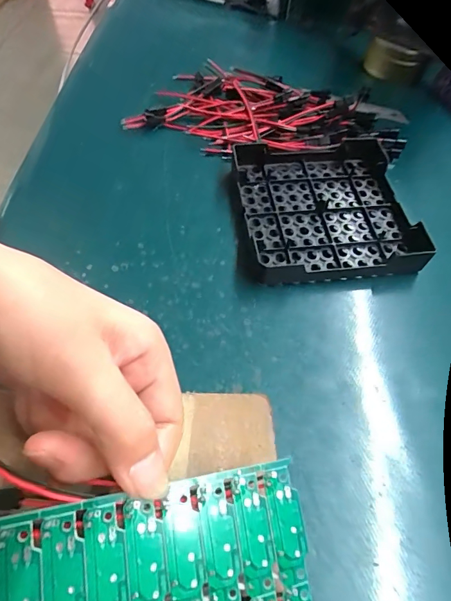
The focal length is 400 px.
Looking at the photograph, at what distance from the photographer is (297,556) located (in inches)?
6.20

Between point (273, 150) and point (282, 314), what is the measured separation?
0.458 ft

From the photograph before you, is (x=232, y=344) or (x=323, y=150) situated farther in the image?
(x=323, y=150)

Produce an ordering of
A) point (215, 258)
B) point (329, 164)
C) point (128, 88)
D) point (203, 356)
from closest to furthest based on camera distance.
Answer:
point (203, 356), point (215, 258), point (329, 164), point (128, 88)

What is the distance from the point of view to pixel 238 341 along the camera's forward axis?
0.23 metres

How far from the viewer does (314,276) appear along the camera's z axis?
0.25 meters

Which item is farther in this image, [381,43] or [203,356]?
[381,43]

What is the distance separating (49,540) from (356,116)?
0.34 metres

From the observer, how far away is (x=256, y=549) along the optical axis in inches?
6.11

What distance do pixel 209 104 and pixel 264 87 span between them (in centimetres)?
5.4

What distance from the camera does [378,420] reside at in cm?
21.3

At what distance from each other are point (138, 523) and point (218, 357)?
9.9 centimetres

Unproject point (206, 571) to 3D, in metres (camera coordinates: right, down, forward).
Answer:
(-0.007, 0.102, 0.149)

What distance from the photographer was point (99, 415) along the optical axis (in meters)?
0.14

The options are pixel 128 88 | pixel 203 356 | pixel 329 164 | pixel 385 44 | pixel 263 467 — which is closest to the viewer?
pixel 263 467

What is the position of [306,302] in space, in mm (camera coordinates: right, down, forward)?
(52, 1, 254)

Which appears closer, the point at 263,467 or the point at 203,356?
the point at 263,467

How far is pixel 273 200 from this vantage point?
285 mm

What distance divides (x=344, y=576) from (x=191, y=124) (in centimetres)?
32.0

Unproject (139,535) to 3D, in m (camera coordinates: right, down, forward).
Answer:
(-0.032, 0.087, 0.147)

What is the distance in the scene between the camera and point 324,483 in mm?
196

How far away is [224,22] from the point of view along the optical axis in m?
0.44
